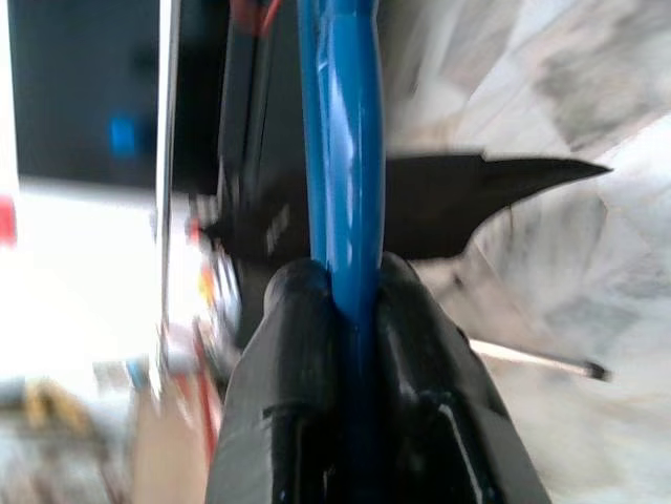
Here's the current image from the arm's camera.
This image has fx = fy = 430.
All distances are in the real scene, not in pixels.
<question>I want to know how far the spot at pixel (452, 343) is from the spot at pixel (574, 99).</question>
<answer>Roughly 98.9 centimeters.</answer>
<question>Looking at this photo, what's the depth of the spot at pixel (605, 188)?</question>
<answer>Roughly 82.1 centimeters.</answer>
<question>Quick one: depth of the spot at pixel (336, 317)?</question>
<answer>Roughly 7.2 centimeters.</answer>
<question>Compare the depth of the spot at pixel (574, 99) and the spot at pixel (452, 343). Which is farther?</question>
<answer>The spot at pixel (574, 99).</answer>
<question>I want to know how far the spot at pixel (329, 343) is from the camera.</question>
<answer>Roughly 6.6 centimeters.</answer>
